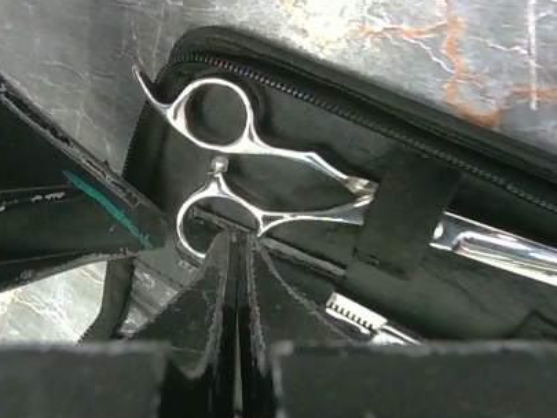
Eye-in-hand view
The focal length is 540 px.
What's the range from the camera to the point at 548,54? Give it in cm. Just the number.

13.5

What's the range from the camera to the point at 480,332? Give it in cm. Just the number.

15.7

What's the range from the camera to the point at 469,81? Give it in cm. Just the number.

14.4

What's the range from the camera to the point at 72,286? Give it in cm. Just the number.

22.2

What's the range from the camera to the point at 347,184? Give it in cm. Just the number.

15.5

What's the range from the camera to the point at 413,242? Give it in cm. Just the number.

15.0

